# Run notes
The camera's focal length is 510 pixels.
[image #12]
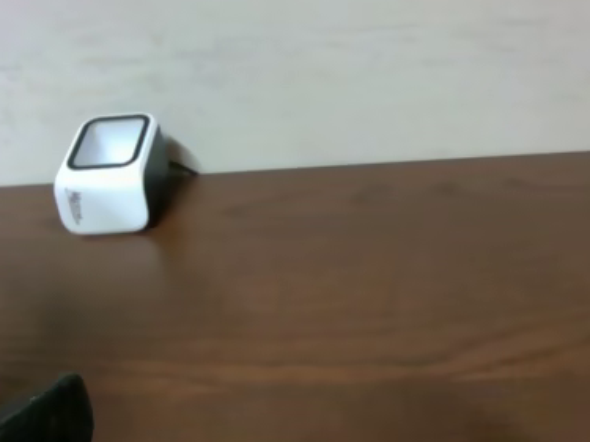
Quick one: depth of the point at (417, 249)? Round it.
43 cm

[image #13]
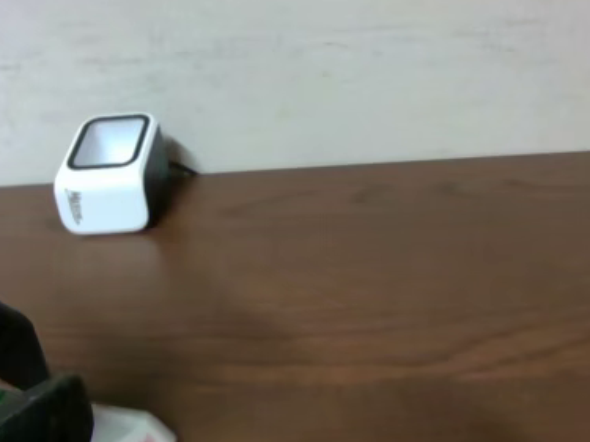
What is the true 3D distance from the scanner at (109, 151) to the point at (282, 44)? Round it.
21 cm

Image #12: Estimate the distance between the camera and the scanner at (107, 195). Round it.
49 cm

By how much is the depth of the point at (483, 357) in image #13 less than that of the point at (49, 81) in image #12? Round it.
28 cm

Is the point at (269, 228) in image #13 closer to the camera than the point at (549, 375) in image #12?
No

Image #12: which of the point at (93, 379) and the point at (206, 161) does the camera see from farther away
The point at (206, 161)

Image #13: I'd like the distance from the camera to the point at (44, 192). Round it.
62 cm

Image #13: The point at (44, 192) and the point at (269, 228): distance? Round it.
30 cm

